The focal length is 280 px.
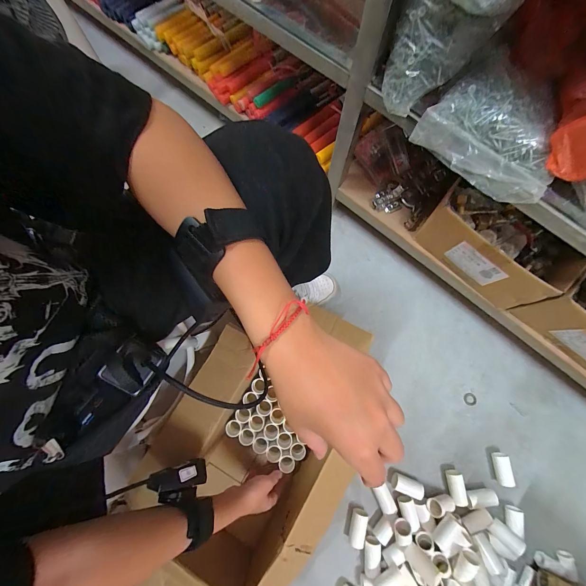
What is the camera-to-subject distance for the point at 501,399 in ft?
1.94

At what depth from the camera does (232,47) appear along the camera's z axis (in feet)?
1.97

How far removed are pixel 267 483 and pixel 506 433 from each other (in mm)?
502

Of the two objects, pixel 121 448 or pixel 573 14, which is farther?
pixel 121 448

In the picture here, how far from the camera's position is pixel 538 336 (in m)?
0.51

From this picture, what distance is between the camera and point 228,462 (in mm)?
549

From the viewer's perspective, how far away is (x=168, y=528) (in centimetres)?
30.4

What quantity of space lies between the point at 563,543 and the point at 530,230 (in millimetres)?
595

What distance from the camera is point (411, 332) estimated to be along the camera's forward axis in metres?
0.63

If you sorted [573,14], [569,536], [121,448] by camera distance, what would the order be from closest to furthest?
[573,14] → [121,448] → [569,536]

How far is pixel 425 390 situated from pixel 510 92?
527 millimetres

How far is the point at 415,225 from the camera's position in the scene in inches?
22.01

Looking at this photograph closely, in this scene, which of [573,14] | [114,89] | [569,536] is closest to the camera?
[114,89]

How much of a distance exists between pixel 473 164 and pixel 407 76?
0.424 ft

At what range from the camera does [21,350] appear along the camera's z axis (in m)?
0.19

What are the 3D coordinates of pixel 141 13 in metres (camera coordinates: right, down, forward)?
(-0.328, -0.602, 0.597)

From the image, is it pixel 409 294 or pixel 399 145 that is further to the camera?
pixel 409 294

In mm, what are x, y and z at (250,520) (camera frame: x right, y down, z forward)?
(-87, 460, 560)

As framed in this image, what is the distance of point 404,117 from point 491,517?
0.71 metres

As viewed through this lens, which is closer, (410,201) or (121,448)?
(121,448)

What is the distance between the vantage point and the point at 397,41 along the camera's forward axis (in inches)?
12.07

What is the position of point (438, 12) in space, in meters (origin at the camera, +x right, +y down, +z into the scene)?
(0.141, -0.271, 0.268)

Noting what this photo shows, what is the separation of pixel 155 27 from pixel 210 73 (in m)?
0.15
